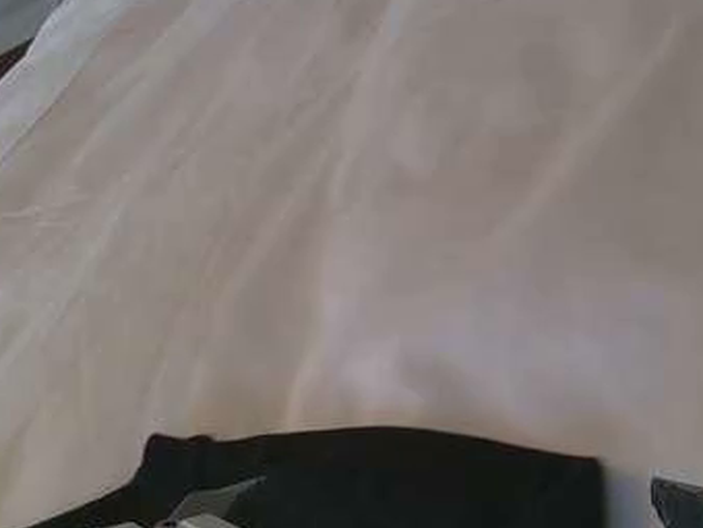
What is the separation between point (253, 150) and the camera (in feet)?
1.631

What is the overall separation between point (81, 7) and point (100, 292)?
31.79 inches

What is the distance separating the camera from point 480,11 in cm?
46.3

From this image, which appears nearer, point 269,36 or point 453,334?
point 453,334

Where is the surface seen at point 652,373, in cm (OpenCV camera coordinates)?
(9.2, 3.3, 23.8)

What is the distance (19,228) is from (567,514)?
49.8 cm

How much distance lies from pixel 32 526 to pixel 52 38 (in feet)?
2.982

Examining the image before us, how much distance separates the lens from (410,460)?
0.258 m

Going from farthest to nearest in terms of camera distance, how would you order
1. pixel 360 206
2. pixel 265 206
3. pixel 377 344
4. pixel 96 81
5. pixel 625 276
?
1. pixel 96 81
2. pixel 265 206
3. pixel 360 206
4. pixel 377 344
5. pixel 625 276

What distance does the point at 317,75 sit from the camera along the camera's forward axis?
1.742ft

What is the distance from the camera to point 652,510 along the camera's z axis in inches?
8.22

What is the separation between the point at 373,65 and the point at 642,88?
0.637 feet

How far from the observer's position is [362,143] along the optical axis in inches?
16.80

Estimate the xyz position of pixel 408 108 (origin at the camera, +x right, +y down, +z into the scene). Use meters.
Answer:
(0.030, -0.081, 0.426)

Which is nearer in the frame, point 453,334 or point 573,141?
point 453,334

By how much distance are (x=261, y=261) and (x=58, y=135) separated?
0.399m

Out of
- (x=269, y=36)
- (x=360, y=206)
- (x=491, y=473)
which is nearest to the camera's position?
(x=491, y=473)

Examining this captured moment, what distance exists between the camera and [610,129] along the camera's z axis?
32.8cm

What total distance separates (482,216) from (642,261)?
0.258 feet

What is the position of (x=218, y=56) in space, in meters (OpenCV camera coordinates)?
(-0.105, -0.164, 0.666)

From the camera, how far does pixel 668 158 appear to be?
298 millimetres

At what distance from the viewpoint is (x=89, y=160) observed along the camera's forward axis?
640 millimetres

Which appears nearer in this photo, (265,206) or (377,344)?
(377,344)
